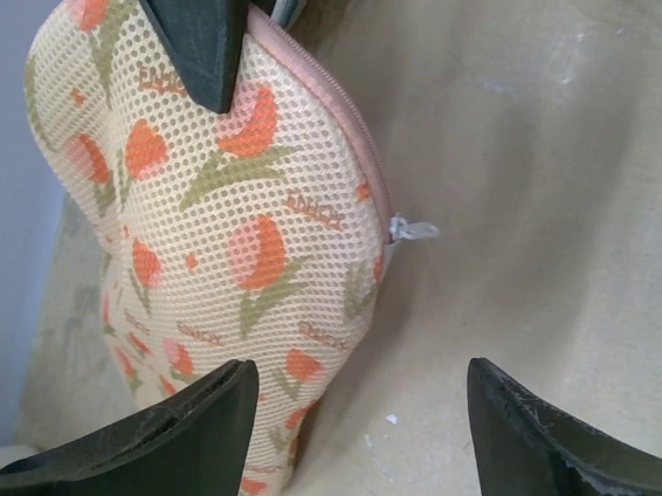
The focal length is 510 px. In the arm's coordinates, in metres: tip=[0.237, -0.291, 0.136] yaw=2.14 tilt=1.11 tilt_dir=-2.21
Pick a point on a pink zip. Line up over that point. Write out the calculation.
Pink zip: at (267, 32)
Where the gripper would land: (512, 366)
Error right in the image ≈ -0.021 m
Error up in the image ≈ 0.103 m
Image right, in the arm's axes = (cos(yaw), sin(yaw)) = (cos(2.14), sin(2.14)) = (-0.539, 0.842)
Image up, in the arm's axes = (-sin(yaw), cos(yaw)) = (-0.842, -0.539)
Move = error right × image right + error up × image up = -0.021 × (-0.539, 0.842) + 0.103 × (-0.842, -0.539) = (-0.075, -0.073) m
Goal = tip + move = (0.237, -0.291) + (-0.075, -0.073) = (0.162, -0.364) m
Length of the move = √((-0.075)² + (-0.073)²) = 0.105 m
Already lined up (within 0.02 m)? 0.105 ≥ 0.02, so no
